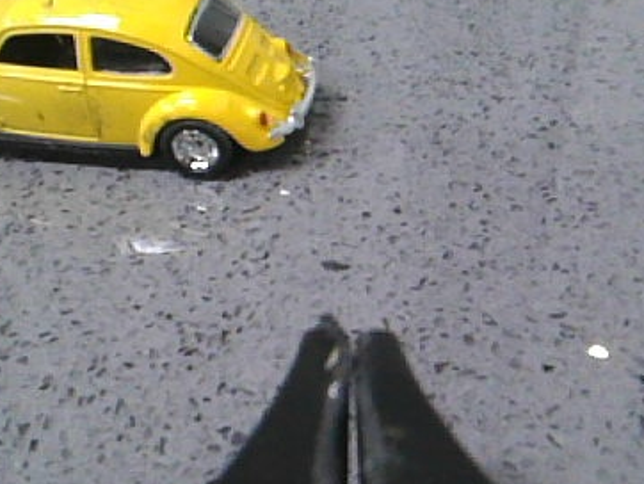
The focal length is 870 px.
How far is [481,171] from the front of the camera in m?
0.220

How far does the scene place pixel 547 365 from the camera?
0.174m

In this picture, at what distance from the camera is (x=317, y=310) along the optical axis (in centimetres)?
18.6

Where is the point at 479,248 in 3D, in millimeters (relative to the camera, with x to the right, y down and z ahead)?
(36, 1, 199)

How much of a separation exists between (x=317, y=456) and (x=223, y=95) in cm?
14.0

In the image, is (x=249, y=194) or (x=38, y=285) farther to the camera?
(x=249, y=194)

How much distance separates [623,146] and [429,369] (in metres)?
0.093

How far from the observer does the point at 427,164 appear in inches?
8.73

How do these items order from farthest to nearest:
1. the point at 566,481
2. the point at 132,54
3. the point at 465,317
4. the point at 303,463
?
the point at 132,54, the point at 465,317, the point at 566,481, the point at 303,463

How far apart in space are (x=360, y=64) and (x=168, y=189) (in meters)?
0.076

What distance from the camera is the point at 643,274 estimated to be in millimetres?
192

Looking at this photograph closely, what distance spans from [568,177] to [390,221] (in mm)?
49

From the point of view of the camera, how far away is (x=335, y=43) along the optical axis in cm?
26.9

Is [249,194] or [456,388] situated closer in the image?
[456,388]

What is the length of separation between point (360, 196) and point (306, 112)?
39mm

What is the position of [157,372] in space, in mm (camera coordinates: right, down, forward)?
(-32, 25, 175)

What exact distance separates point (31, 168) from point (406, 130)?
0.321ft

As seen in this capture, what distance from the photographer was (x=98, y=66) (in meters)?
0.206

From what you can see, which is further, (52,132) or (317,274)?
(52,132)

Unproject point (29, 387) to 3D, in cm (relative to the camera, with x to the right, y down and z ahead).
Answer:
(-5.6, 2.7, 17.3)

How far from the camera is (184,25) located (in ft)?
0.672

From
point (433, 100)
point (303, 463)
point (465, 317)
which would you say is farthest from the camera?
point (433, 100)

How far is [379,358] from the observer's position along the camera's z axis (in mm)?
99
